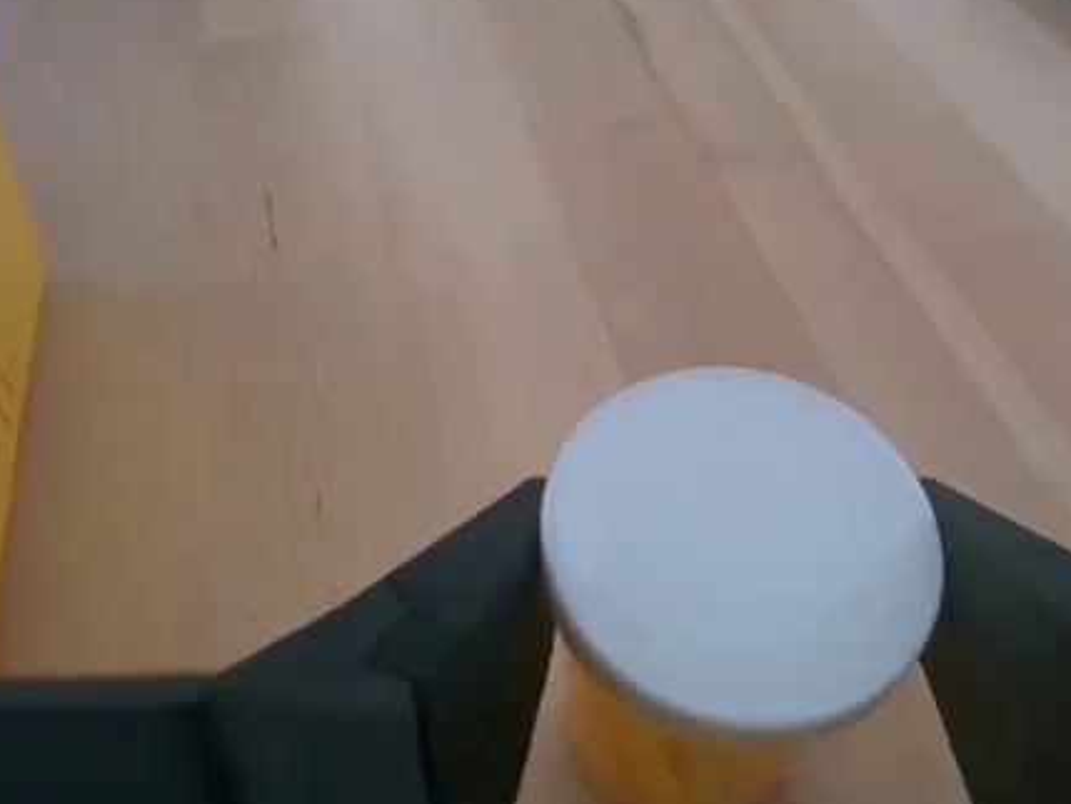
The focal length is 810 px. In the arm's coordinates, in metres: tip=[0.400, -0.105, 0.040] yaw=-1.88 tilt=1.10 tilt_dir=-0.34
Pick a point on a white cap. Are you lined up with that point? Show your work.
White cap: pixel (742, 533)
Where the gripper would land if it went straight down: (731, 525)
Offset right in the picture ≈ -0.002 m
Offset up in the picture ≈ -0.012 m
Picture right, in the arm's axes = (cos(yaw), sin(yaw)) = (cos(-1.88), sin(-1.88)) = (-0.304, -0.953)
Picture up, in the arm's axes = (-sin(yaw), cos(yaw)) = (0.953, -0.304)
Move = offset right * picture right + offset up * picture up = -0.002 * (-0.304, -0.953) + (-0.012) * (0.953, -0.304) = (-0.011, 0.006) m
Target = tip + move = (0.400, -0.105) + (-0.011, 0.006) = (0.389, -0.099) m
Distance to move = sqrt((-0.011)^2 + 0.006^2) = 0.013 m
Lined up (within 0.02 m)? 0.013 < 0.02, so yes
